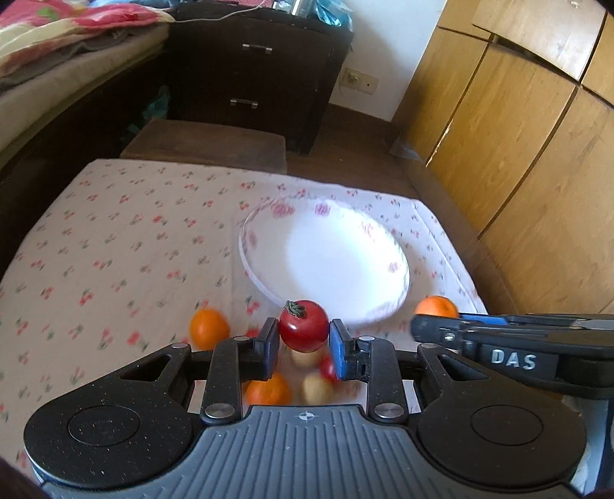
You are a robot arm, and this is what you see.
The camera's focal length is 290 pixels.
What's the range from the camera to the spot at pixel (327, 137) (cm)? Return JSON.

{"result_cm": 120.8}

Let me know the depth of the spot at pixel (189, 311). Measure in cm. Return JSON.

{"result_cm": 23.9}

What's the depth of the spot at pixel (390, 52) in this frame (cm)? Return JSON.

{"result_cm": 103.9}

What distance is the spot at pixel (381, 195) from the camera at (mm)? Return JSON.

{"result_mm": 463}

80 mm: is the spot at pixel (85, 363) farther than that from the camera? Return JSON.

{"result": true}

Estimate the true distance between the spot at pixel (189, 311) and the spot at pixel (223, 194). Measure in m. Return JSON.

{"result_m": 0.186}

